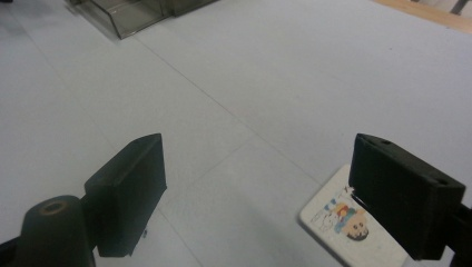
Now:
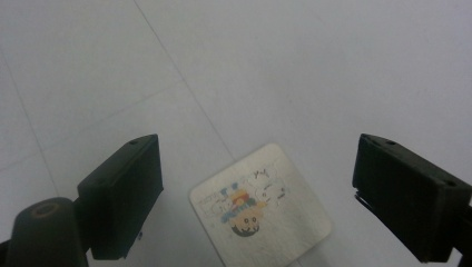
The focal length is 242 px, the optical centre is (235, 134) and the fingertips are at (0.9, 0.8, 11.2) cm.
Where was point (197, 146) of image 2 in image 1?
[288, 179]
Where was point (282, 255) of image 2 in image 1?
[397, 250]
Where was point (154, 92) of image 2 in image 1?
[237, 147]
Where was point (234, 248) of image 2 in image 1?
[356, 253]
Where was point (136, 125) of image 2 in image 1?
[232, 173]
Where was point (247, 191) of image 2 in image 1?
[345, 203]
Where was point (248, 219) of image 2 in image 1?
[357, 225]
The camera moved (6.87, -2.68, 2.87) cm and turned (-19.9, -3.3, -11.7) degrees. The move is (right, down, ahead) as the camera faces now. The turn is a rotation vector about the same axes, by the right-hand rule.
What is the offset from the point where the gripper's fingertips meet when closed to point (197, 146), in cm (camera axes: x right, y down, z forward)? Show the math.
Match in image 1: (288, 179)
Lens distortion: small
Corrected for the turn = (288, 179) rotated by (19.9, 3.3, 11.7) degrees = (300, 106)
Shift in x = 300 - 197 = 103 px
Pixels from centre = 300 - 235 = 65 px
Depth = (focal length · move right - pixels from centre · move ahead) / shift = (242 · 6.87 - 65 · 2.87) / 103 = (1662.54 - 186.55) / 103 = 1475.99 / 103 = 14.3 cm
Right of the camera = (x - centre x) · depth / focal length = (197 - 235) · 14.3 / 242 = -2.2 cm
Down from the camera = (y - centre y) · depth / focal length = (146 - 134) · 14.3 / 242 = 0.7 cm
Offset = (right, down, depth) - fingertips = (-2.2, 0.7, 14.3) - (0.9, 0.8, 11.2) = (-3.1, -0.1, 3.1) cm
Would the fingertips close on that exact spot? no
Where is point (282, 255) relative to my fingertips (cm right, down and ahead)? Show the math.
Match in image 1: (397, 250)
Lens distortion: small
Corrected for the turn = (397, 250) rotated by (19.9, 3.3, 11.7) degrees = (381, 189)
Shift in x = 381 - 282 = 99 px
Pixels from centre = 381 - 235 = 146 px
Depth = (focal length · move right - pixels from centre · move ahead) / shift = (242 · 6.87 - 146 · 2.87) / 99 = (1662.54 - 419.02) / 99 = 1243.52 / 99 = 12.6 cm
Right of the camera = (x - centre x) · depth / focal length = (282 - 235) · 12.6 / 242 = 2.4 cm
Down from the camera = (y - centre y) · depth / focal length = (255 - 134) · 12.6 / 242 = 6.3 cm
Offset = (right, down, depth) - fingertips = (2.4, 6.3, 12.6) - (0.9, 0.8, 11.2) = (1.5, 5.5, 1.4) cm
Would the fingertips close on that exact spot? no
